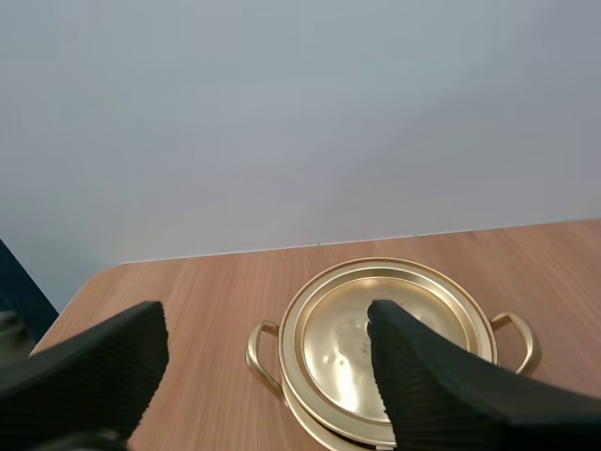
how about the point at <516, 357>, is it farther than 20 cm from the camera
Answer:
yes
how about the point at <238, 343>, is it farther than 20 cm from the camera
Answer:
yes
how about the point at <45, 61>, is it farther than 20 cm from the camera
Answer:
yes
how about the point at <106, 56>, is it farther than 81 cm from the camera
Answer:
no
